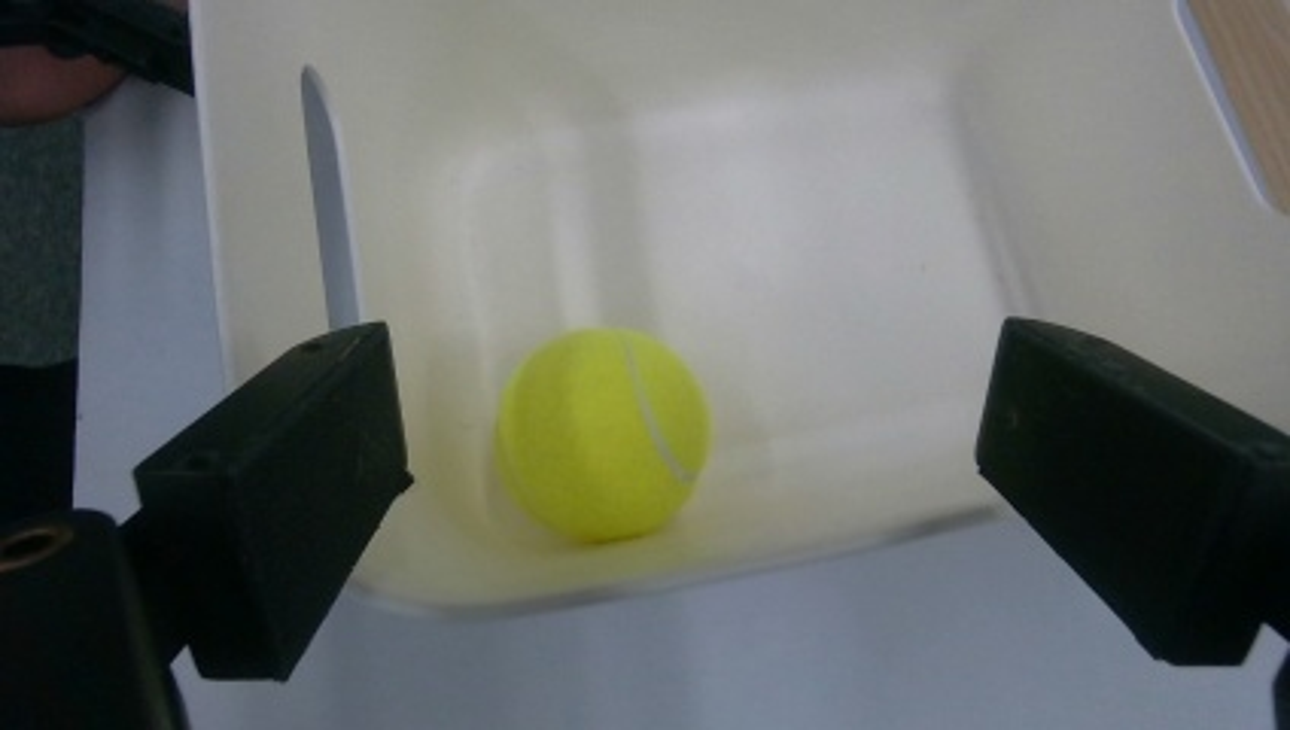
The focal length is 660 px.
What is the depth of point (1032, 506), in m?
0.09
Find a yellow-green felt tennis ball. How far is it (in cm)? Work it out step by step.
Pixel: (606, 436)
Edges: (494, 436), (710, 436)
Apparent size = 710 − 494 = 216 px
Real size ≈ 7.5 cm
Distance from the camera = focal length × real size / apparent size = 660 × 7.5 / 216 = 22.9 cm
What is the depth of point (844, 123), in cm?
27.6
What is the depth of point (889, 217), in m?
0.27
